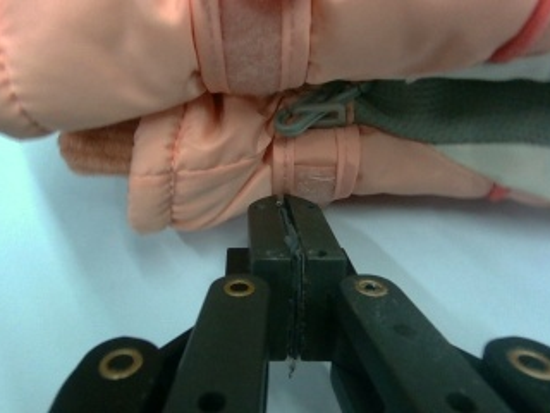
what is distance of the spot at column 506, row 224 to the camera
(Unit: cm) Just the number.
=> 12.2
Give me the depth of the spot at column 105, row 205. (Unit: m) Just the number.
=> 0.142
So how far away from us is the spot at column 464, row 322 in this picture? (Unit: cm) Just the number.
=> 11.5
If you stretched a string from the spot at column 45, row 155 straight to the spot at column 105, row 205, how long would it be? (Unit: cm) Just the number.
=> 4.2
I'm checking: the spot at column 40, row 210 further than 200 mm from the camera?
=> No.
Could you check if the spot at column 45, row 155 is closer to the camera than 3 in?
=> No.
